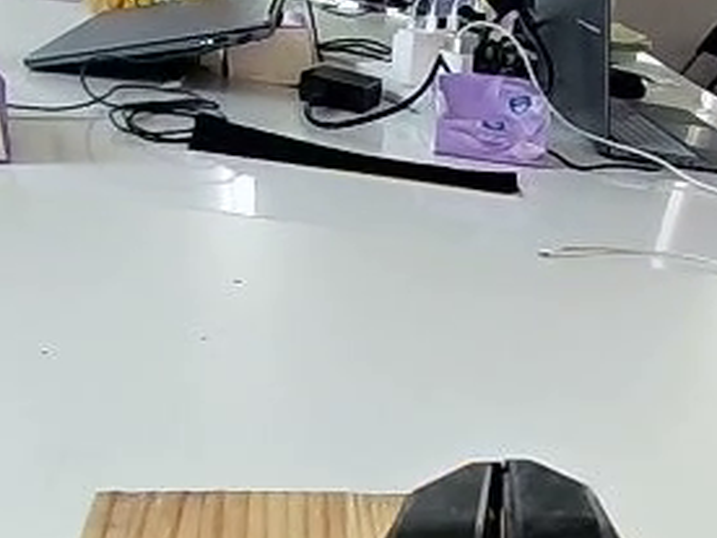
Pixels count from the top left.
Operator: Can you tell me whether pixel 50,48 or pixel 705,372 is closer to the camera?
Robot: pixel 705,372
Operator: Can you tell me whether pixel 219,445 or pixel 479,279 is closer to the camera?
Robot: pixel 219,445
Operator: Can you tell me whether pixel 76,89 or pixel 414,307 is closer to the camera?
Robot: pixel 414,307
